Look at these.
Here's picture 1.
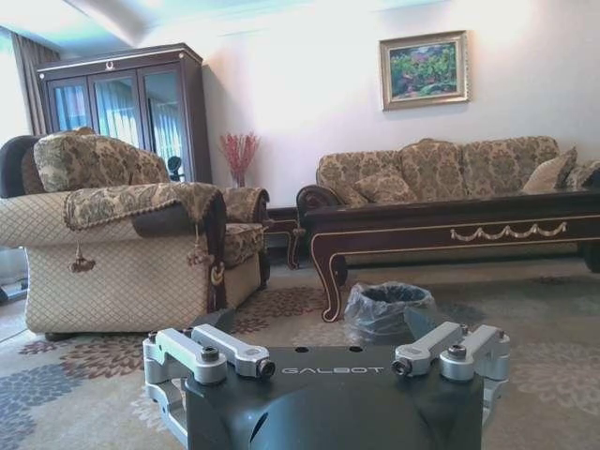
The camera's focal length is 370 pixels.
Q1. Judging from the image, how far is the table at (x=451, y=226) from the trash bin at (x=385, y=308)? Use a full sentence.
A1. The real-world distance between the table at (x=451, y=226) and the trash bin at (x=385, y=308) is approximately 73 cm.

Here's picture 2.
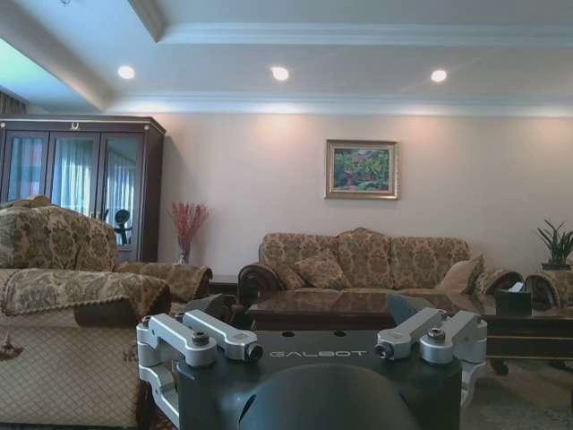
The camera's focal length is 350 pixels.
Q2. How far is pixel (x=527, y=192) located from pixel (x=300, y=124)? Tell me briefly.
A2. Straight-line distance, pixel (x=527, y=192) to pixel (x=300, y=124): 256 cm.

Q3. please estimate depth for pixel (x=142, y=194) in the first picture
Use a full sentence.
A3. The distance from the camera to pixel (x=142, y=194) in the first picture is 140 cm.

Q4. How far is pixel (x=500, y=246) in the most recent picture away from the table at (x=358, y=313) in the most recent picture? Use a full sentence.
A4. The segment joining pixel (x=500, y=246) in the most recent picture and the table at (x=358, y=313) in the most recent picture has a length of 284 cm.

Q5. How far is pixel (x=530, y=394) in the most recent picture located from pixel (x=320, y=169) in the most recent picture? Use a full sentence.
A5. The actual distance between pixel (x=530, y=394) in the most recent picture and pixel (x=320, y=169) in the most recent picture is close to 261 cm.

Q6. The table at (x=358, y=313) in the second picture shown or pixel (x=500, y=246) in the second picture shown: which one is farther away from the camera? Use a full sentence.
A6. Of the table at (x=358, y=313) in the second picture shown and pixel (x=500, y=246) in the second picture shown, the more distant from the viewpoint is pixel (x=500, y=246) in the second picture shown.

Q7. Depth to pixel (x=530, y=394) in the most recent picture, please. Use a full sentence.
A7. From where the picture was taken, pixel (x=530, y=394) in the most recent picture is about 199 cm away.

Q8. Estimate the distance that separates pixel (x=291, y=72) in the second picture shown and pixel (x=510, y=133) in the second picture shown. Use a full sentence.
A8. Measured in 3D, the distance from pixel (x=291, y=72) in the second picture shown to pixel (x=510, y=133) in the second picture shown is 249 cm.

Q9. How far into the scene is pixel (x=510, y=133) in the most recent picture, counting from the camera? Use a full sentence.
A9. In camera coordinates, pixel (x=510, y=133) in the most recent picture has a depth of 383 cm.

